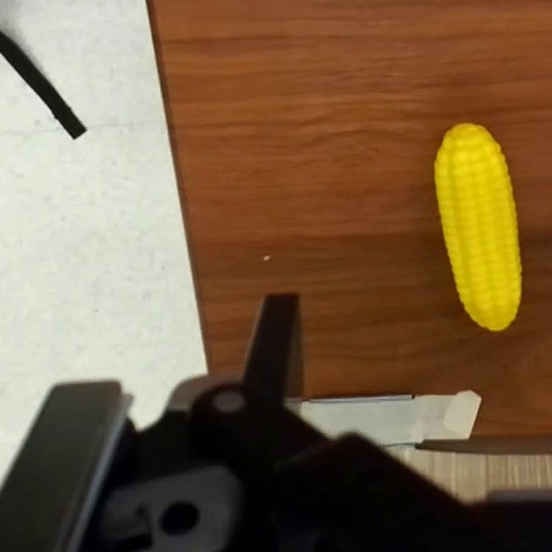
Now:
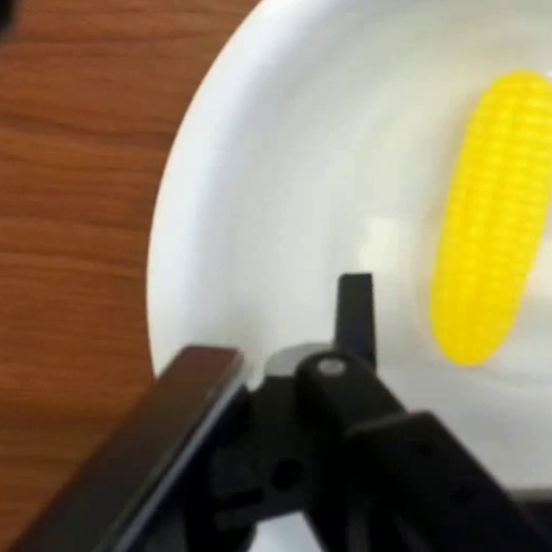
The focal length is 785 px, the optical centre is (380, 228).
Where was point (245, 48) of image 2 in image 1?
out of view
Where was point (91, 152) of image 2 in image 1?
out of view
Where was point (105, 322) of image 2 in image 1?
out of view
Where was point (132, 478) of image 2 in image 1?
on the gripper
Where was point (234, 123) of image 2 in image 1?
out of view
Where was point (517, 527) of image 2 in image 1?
on the gripper
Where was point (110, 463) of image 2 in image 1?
on the gripper
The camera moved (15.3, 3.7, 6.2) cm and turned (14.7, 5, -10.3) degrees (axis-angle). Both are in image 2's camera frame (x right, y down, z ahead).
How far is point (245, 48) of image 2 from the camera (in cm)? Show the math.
Match in image 1: out of view, so can't triangulate
Depth by eye ≈ 19.4 cm
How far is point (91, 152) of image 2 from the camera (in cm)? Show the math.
Match in image 1: out of view, so can't triangulate
Depth by eye ≈ 27.6 cm
